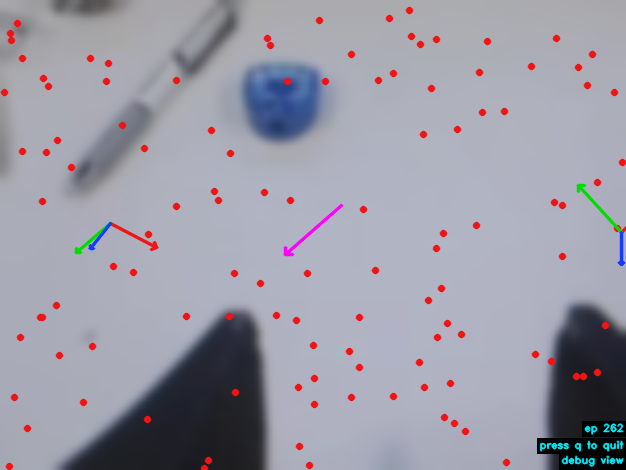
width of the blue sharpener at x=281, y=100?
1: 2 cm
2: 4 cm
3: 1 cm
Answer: 2: 4 cm
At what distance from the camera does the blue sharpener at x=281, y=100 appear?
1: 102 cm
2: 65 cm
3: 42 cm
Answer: 3: 42 cm
